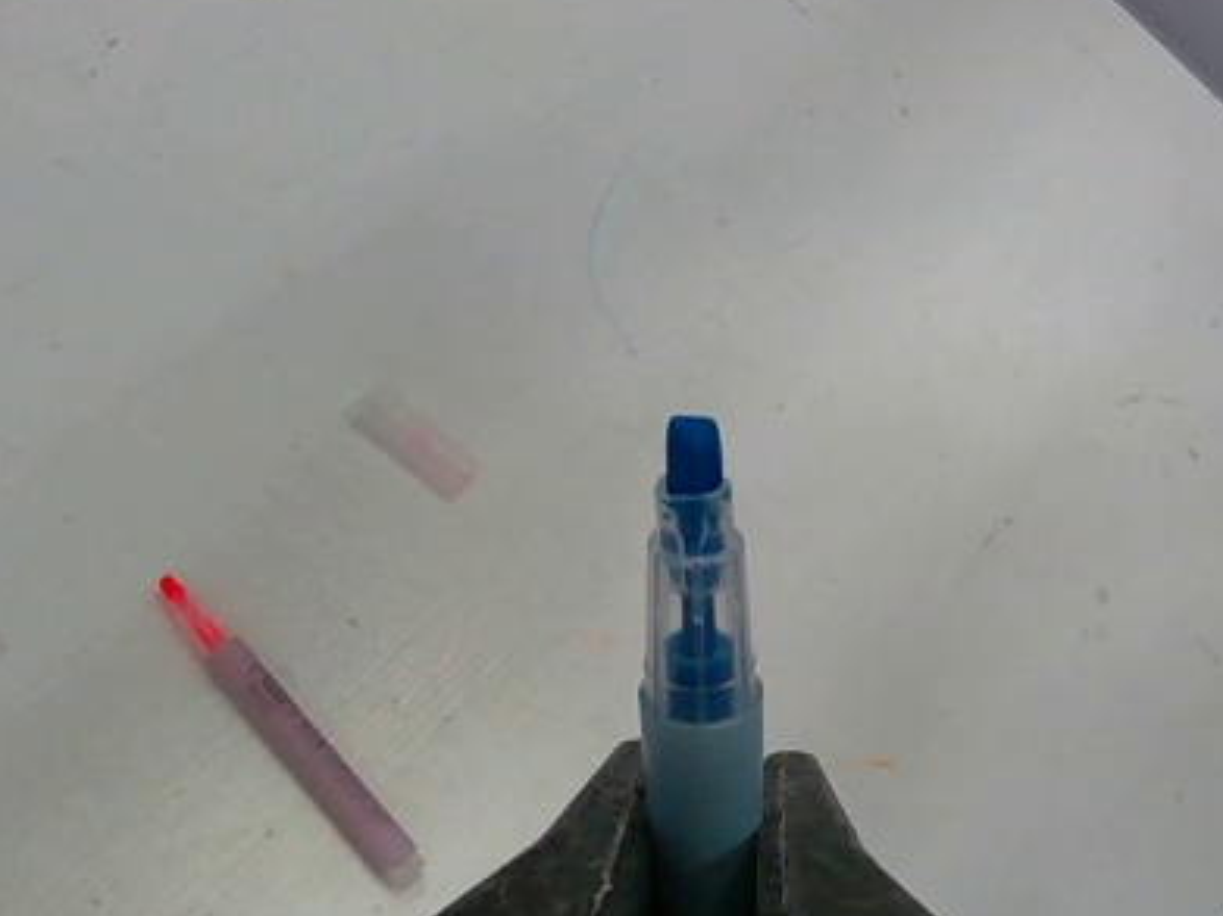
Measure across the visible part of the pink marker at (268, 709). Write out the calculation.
True size ≈ 10.8 cm
Opposite edges: (160, 579), (415, 884)
Size in pixels = √((415 − 160)² + (884 − 579)²) = 398 px
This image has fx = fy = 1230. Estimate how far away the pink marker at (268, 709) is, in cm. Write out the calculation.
Depth = focal length × true size / size in pixels = 1230 × 10.8 / 398 = 33.4 cm
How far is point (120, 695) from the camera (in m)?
0.32
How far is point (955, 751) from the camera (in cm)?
42.3
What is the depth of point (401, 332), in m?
0.40
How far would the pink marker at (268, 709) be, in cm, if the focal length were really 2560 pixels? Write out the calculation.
Depth = focal length × true size / size in pixels = 2560 × 10.8 / 398 = 69.5 cm
